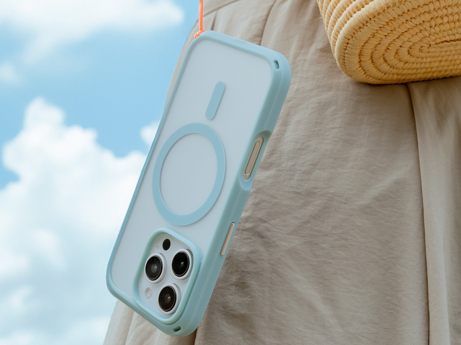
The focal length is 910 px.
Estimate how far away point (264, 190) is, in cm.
50.8
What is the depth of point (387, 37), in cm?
47.8
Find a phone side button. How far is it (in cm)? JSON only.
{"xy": [253, 158], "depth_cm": 45.5}
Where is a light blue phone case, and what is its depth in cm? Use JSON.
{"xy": [196, 179], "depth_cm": 46.9}
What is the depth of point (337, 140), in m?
0.514
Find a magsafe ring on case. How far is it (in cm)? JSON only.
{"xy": [194, 173], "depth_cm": 47.1}
